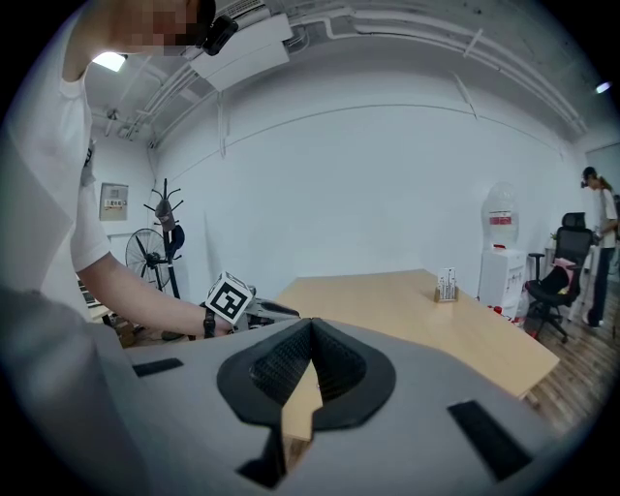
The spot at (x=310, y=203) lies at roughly 113.4 cm from the camera.
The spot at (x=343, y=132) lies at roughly 101.6 cm from the camera.
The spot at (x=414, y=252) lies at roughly 98.8 cm from the camera.
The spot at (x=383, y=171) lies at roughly 98.4 cm from the camera.
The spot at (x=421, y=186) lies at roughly 92.6 cm from the camera.
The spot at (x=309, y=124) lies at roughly 106.9 cm from the camera.
